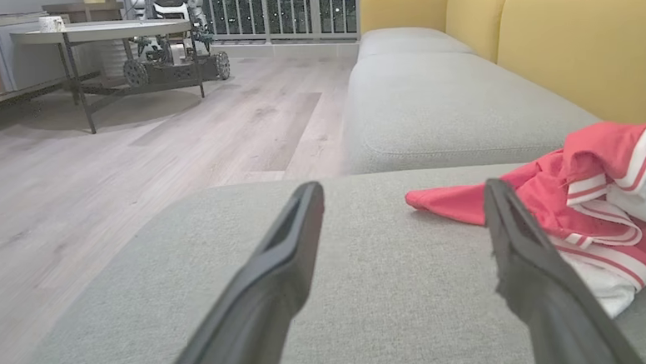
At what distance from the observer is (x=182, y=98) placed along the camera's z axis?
8.724 feet

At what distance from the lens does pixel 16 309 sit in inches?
38.16

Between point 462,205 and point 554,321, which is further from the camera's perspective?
point 462,205

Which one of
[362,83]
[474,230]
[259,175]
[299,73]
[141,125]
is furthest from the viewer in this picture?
[299,73]

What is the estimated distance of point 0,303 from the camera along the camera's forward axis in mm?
992

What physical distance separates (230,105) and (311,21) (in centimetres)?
202.4

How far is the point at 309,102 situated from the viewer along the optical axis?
238.9cm

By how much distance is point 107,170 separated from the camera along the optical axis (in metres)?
1.656

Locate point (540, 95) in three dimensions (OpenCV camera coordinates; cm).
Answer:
(54.1, -21.6, 93.0)

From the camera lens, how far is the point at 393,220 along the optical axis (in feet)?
1.379

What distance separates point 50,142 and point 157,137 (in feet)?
1.566

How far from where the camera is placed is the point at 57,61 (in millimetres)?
2533

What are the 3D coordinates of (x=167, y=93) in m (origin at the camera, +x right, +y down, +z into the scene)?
(-0.983, -0.574, 2.805)

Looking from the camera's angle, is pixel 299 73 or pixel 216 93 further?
pixel 299 73

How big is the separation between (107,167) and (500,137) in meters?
1.492

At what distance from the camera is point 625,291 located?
262mm

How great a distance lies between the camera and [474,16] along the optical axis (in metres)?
1.961

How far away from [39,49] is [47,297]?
1.934m

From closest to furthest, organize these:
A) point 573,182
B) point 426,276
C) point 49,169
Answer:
point 573,182
point 426,276
point 49,169

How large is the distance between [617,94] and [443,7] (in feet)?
7.304

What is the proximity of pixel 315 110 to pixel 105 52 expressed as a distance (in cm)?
198.6

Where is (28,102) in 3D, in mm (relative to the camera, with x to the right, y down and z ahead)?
(-1805, -502, 2805)

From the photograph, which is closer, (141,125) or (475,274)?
(475,274)
